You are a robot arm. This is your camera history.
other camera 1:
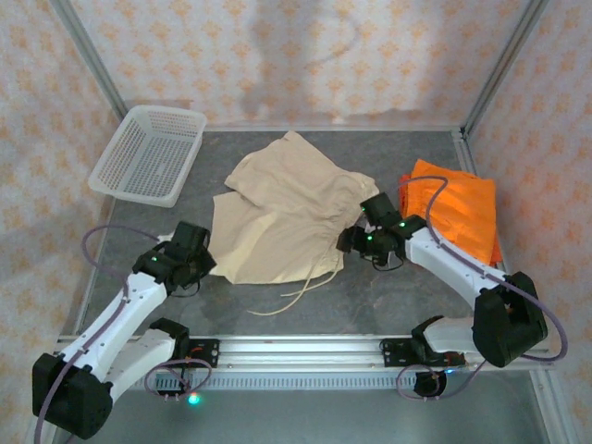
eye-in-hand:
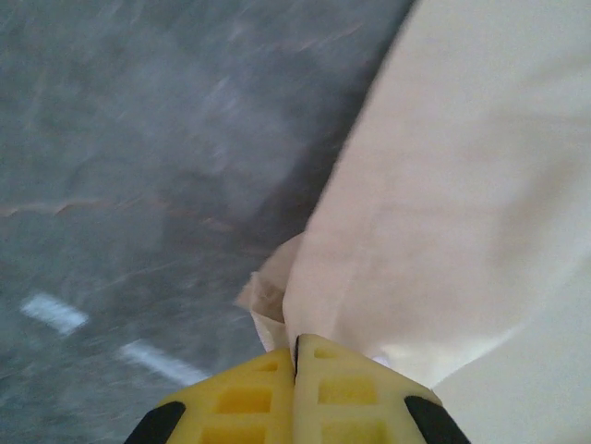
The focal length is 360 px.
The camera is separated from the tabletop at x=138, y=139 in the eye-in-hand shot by one hundred fifty-three millimetres.
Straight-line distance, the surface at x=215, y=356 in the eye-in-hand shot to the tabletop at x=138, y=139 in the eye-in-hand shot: one hundred three millimetres.
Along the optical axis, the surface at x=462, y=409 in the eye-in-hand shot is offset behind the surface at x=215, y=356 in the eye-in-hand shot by thirty-two millimetres.
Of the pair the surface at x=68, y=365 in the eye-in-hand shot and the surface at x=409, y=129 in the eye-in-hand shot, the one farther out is the surface at x=409, y=129 in the eye-in-hand shot.
